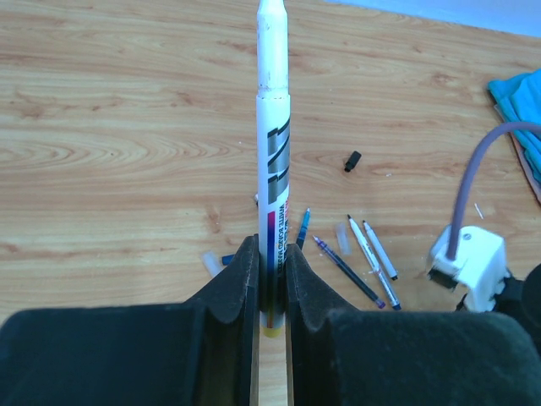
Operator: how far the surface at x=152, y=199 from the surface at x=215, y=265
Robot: Approximately 11.0cm.
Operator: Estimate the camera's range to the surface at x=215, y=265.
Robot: Approximately 38.0cm.
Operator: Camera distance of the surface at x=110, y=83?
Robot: Approximately 43.5cm.
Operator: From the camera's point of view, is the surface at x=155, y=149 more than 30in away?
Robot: Nope.
